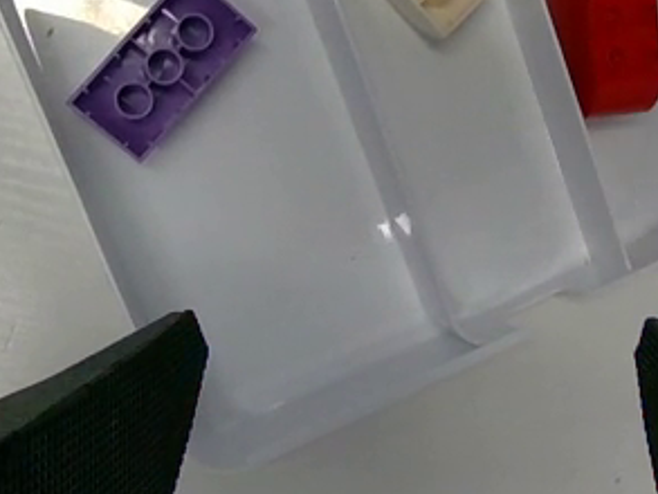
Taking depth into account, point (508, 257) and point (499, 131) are 5 centimeters apart.
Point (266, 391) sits 36 centimeters from the camera.
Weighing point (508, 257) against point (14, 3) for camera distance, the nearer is point (14, 3).
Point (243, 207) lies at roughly 35 centimeters from the camera.
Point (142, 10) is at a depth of 33 centimeters.
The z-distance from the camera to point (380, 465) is 38 centimeters.
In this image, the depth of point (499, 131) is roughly 36 centimeters.
